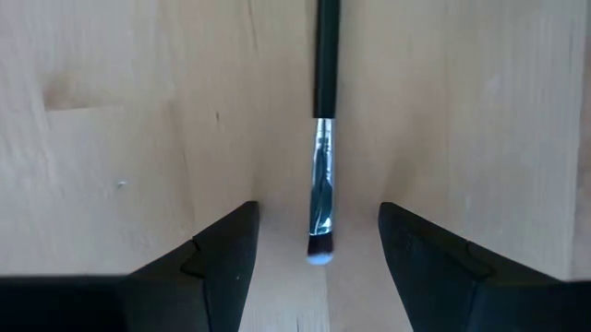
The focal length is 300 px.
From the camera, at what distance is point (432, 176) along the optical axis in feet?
0.353

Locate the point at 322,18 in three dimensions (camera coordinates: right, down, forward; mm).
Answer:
(9, -48, 98)

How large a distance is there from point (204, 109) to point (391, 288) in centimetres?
9.6

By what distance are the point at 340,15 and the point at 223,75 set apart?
4.4 cm

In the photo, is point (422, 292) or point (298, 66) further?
point (298, 66)

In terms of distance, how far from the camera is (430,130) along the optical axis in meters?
0.105

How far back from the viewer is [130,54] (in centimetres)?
10.2

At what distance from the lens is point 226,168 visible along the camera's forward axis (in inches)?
4.25

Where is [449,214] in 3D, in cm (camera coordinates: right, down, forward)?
(5.7, 1.9, 11.0)

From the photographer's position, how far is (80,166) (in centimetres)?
10.8

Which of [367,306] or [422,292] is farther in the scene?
[367,306]

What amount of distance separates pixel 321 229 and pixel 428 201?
1.59 inches

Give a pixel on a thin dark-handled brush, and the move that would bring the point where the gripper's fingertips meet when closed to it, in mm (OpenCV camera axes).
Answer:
[325, 55], offset (0, -54, -10)

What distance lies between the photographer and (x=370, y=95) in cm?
10.3

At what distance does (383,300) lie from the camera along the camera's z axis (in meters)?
0.115

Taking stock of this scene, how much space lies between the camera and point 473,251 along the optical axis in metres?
0.069

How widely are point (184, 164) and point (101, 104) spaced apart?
36mm
